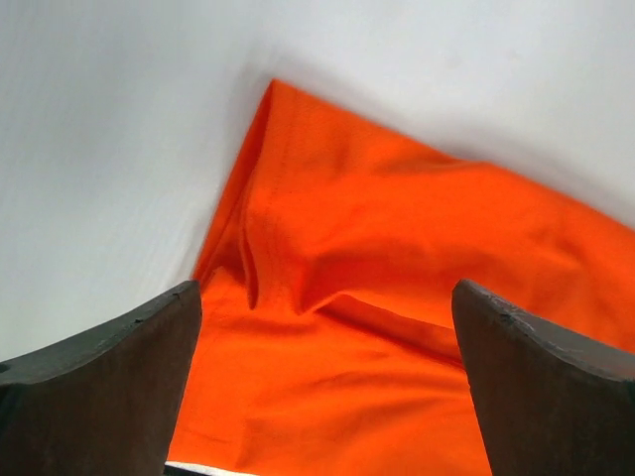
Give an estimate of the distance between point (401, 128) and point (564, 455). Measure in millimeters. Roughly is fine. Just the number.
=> 178
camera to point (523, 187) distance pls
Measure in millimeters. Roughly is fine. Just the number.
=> 244
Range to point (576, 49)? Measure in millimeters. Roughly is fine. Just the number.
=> 237
